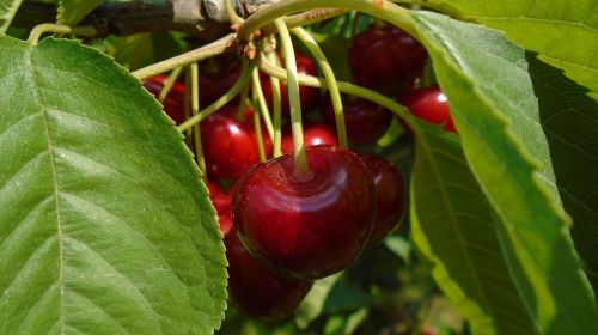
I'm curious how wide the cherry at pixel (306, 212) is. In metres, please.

I'd say 0.025 meters.

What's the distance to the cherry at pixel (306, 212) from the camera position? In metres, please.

Estimated at 0.232 meters.

